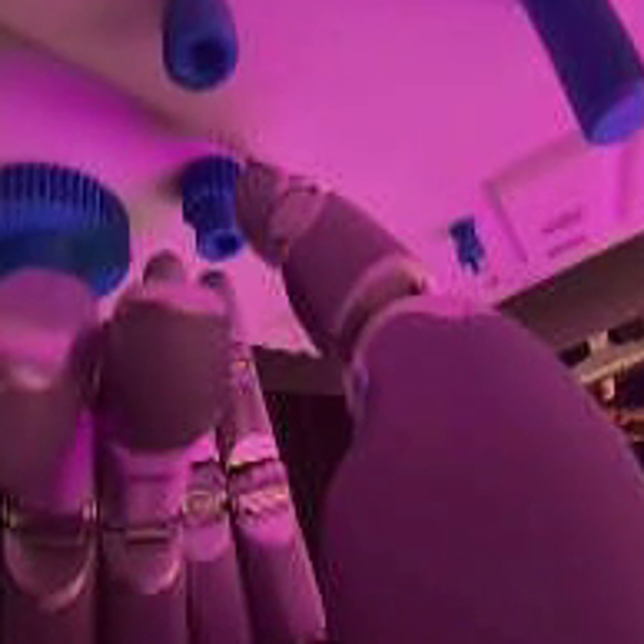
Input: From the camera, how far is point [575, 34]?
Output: I'd estimate 70 mm.
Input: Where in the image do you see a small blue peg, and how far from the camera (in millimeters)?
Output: [210, 204], 127 mm
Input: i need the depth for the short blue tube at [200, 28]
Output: I'd estimate 67 mm.
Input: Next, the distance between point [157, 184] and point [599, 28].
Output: Roughly 119 mm in a straight line.
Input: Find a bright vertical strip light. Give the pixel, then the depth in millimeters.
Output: I can't tell, because I don't see any bright vertical strip light.
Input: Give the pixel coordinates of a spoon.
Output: This photo doesn't show any spoon.
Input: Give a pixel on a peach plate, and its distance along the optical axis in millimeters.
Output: I can't tell, because I don't see any peach plate.
